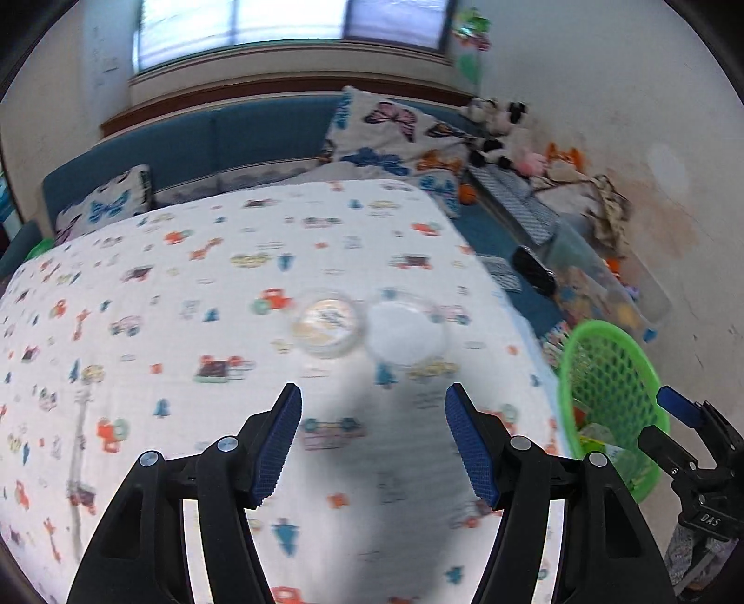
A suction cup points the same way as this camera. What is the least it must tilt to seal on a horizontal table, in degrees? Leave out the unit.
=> 41
